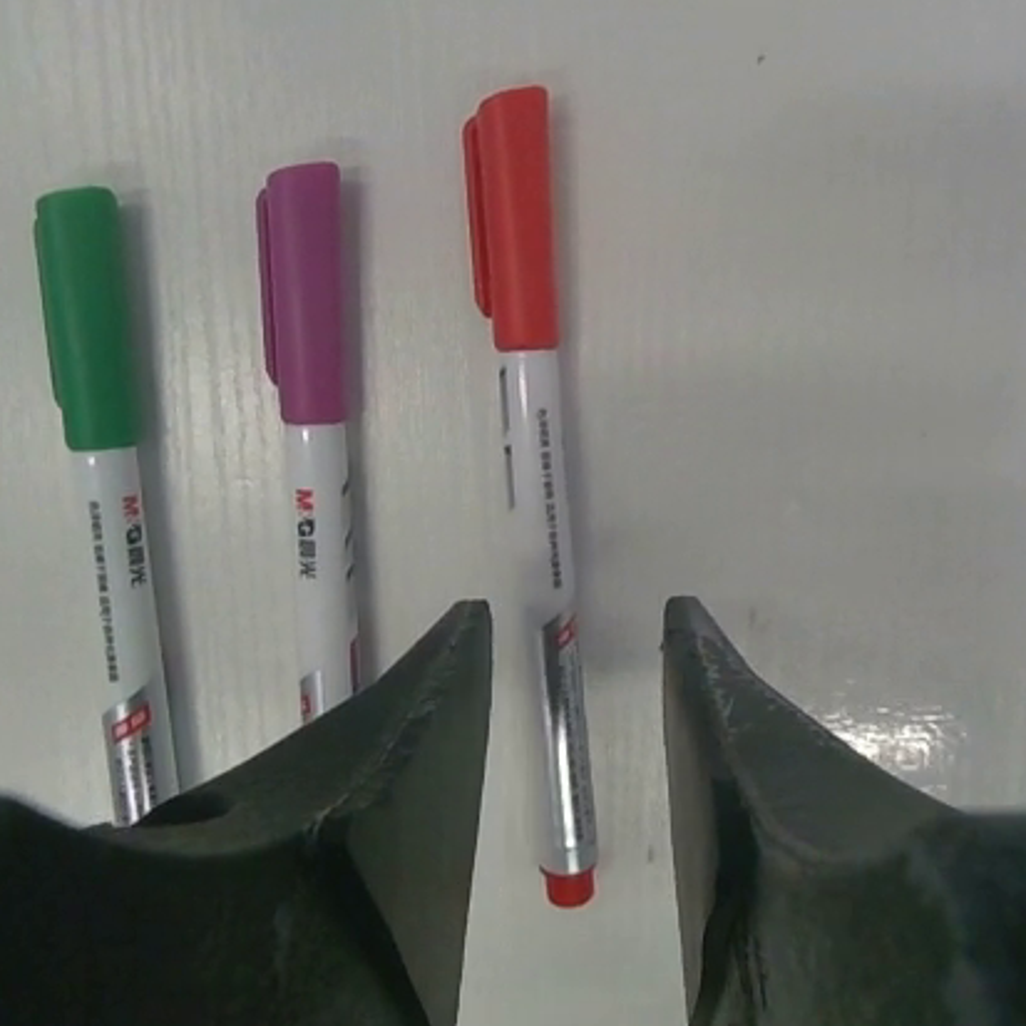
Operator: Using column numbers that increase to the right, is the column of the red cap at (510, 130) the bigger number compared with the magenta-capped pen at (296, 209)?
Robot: yes
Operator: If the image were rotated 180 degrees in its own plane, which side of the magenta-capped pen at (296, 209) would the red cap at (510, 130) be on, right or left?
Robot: left
